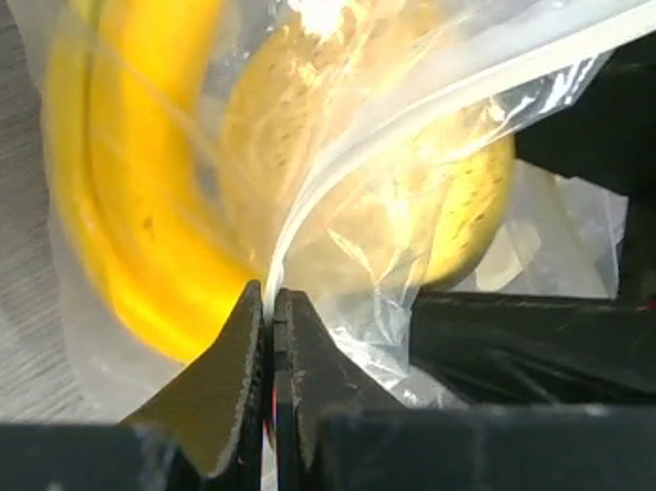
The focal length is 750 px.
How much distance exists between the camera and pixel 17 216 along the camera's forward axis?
279 mm

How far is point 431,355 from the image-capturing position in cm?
17.2

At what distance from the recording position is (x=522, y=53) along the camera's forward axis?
0.136 meters

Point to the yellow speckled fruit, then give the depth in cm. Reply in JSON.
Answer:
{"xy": [288, 110], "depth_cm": 15.4}

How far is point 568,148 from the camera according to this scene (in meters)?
0.208

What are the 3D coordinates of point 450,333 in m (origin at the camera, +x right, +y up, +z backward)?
(0.027, -0.019, -0.166)

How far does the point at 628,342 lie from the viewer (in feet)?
0.479

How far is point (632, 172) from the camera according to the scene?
211mm

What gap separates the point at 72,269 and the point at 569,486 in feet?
0.916

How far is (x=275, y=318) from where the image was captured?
12.9 cm

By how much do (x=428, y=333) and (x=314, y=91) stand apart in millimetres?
59

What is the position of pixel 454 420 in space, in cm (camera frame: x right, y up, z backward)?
(0.6, -0.8, -3.5)

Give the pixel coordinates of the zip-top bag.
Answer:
(481, 36)

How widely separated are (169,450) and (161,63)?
14.1 cm

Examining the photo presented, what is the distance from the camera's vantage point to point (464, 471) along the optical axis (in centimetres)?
3.4
